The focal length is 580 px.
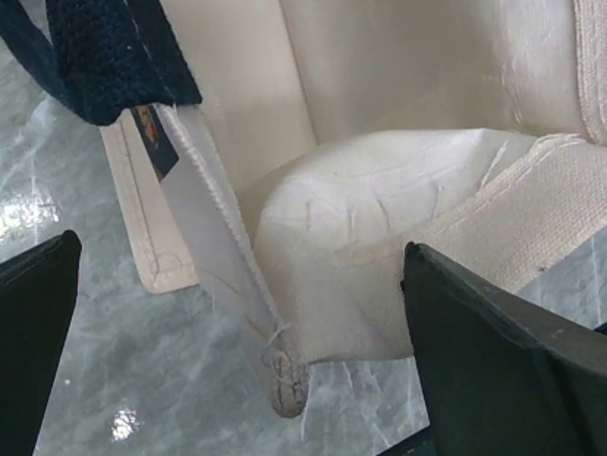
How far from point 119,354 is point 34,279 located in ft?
0.703

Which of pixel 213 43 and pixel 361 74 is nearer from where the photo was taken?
pixel 361 74

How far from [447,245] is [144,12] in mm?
94

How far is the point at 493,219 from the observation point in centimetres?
15.2

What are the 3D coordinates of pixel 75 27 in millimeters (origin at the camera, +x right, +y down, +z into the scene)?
(-44, -39, 106)

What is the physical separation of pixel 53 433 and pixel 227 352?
10.3 centimetres

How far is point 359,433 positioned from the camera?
0.364m

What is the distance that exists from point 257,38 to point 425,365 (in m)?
0.279

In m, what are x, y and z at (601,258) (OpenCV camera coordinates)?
(0.219, 0.022, 0.439)

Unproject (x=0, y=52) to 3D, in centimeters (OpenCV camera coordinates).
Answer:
(-17.4, -10.1, 31.1)

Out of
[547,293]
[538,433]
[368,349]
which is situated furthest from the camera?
[547,293]

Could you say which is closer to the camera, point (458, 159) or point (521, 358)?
point (521, 358)

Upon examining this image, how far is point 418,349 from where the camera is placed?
13.6cm

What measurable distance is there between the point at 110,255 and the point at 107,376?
66 millimetres

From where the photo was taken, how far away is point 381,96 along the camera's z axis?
0.906 feet

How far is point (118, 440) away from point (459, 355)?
0.263m

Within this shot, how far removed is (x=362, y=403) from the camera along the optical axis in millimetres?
367

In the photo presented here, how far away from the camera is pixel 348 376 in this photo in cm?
36.5

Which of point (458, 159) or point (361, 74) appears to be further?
point (361, 74)

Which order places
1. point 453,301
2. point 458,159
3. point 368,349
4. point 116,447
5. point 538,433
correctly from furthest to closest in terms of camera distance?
point 116,447, point 458,159, point 368,349, point 453,301, point 538,433

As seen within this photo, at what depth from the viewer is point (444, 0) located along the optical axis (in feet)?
0.694

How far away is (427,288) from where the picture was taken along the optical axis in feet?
0.422

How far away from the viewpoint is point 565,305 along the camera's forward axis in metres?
0.424
